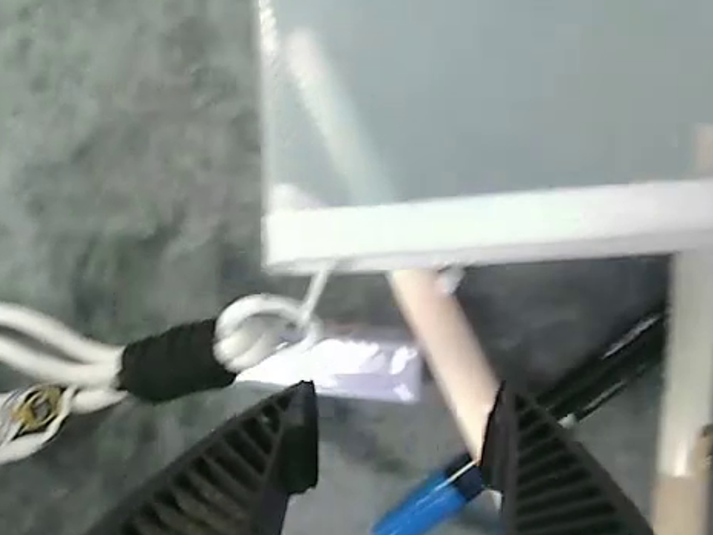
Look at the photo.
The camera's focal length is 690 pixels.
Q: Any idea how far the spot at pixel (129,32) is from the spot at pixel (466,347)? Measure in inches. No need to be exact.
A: Straight line: 5 inches.
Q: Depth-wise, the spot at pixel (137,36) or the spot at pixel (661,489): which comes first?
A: The spot at pixel (661,489) is in front.
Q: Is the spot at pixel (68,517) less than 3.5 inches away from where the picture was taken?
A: no
